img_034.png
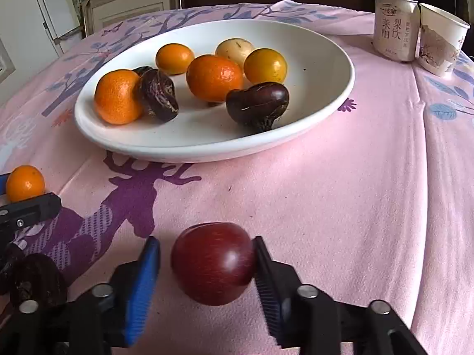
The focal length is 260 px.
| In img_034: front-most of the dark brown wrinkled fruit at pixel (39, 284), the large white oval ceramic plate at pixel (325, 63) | The dark brown wrinkled fruit |
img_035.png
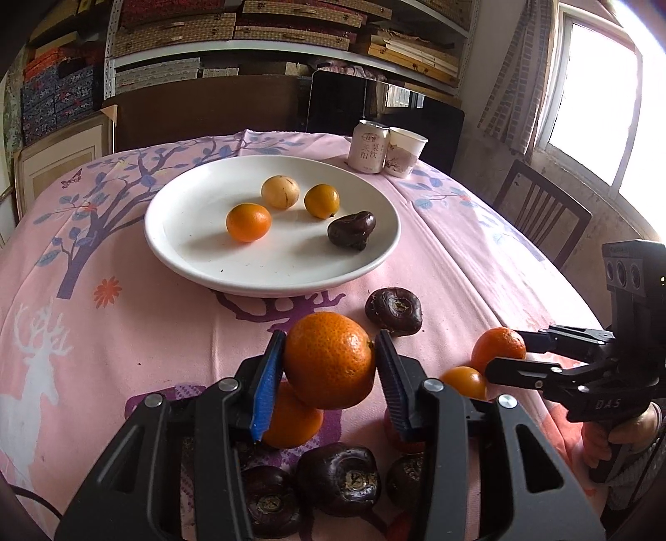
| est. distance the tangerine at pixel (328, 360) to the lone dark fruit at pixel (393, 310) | 98 mm |
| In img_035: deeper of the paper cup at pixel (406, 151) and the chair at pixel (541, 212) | The chair |
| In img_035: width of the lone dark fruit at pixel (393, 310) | 42 mm |
